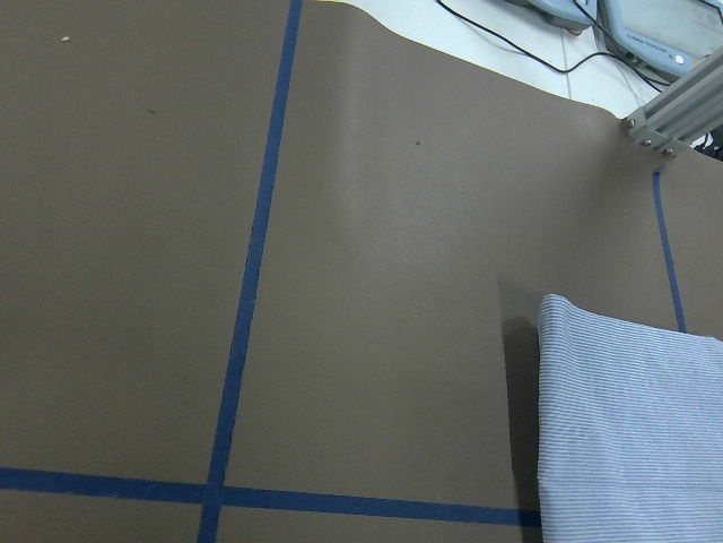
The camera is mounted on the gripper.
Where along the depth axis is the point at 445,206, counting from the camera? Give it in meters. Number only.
0.434

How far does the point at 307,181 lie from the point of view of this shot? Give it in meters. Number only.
0.391

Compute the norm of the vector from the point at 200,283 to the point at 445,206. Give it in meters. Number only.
0.208

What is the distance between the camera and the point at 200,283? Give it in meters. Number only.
0.333

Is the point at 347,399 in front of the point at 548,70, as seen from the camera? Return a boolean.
true

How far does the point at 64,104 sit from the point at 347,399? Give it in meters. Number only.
0.267

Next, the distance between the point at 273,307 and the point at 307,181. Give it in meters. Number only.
0.103

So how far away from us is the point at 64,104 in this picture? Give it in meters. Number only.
0.343

